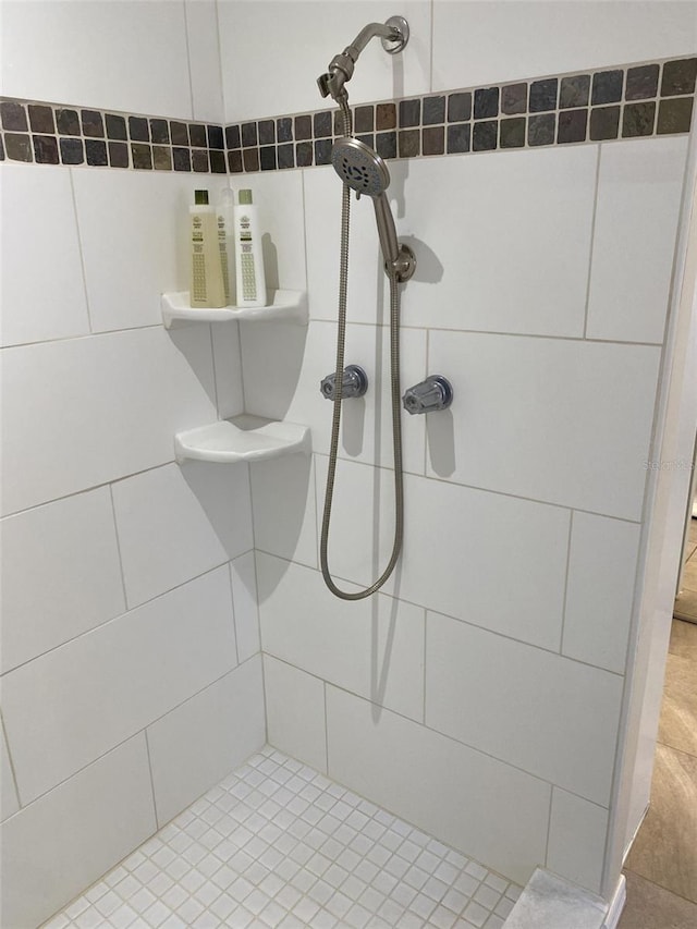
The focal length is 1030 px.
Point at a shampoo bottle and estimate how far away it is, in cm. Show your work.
Position in the image: (248, 254)
Edge pixels: (244, 191), (253, 305)
Apparent size = sqrt((253 - 244)**2 + (305 - 191)**2) = 114 px
True size ~ 21.4 cm
Depth = focal length * true size / apparent size = 1030 * 21.4 / 114 = 193.4 cm
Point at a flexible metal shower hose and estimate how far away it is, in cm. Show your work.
Position in the image: (337, 398)
Edge pixels: (345, 101), (363, 598)
Apparent size = sqrt((363 - 345)**2 + (598 - 101)**2) = 497 px
True size ~ 87.0 cm
Depth = focal length * true size / apparent size = 1030 * 87.0 / 497 = 180.3 cm
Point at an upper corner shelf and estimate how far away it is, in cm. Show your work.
Position in the image: (270, 313)
Edge pixels: (162, 312), (306, 307)
Apparent size = sqrt((306 - 162)**2 + (312 - 307)**2) = 144 px
True size ~ 27.0 cm
Depth = focal length * true size / apparent size = 1030 * 27.0 / 144 = 193.1 cm
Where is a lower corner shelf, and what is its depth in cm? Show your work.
Position in the image: (242, 440)
Edge pixels: (174, 444), (309, 436)
Apparent size = sqrt((309 - 174)**2 + (444 - 436)**2) = 135 px
True size ~ 26.9 cm
Depth = focal length * true size / apparent size = 1030 * 26.9 / 135 = 205.2 cm
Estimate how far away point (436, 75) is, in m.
1.703
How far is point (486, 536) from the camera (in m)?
1.854
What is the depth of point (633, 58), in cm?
152.0
